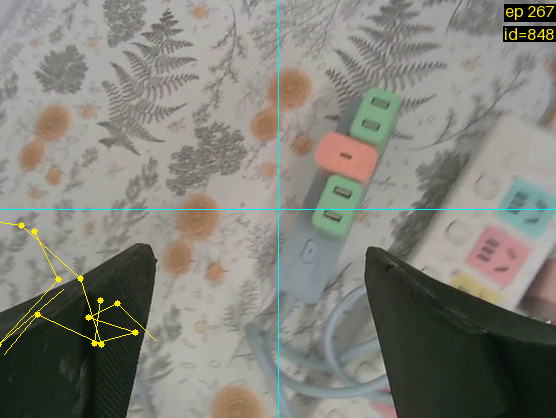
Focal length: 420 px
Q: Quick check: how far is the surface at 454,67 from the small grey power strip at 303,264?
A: 9 inches
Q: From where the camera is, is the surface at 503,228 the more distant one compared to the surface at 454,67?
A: nope
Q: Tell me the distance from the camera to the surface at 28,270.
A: 16 inches
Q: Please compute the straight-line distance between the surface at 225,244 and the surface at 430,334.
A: 12 inches
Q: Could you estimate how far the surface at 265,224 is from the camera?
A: 15 inches
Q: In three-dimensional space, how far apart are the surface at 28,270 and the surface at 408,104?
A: 16 inches
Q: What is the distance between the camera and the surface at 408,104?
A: 15 inches
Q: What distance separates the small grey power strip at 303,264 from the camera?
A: 13 inches
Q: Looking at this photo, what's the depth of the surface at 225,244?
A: 15 inches
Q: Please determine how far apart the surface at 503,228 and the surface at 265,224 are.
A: 7 inches
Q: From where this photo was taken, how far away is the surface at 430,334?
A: 4 inches
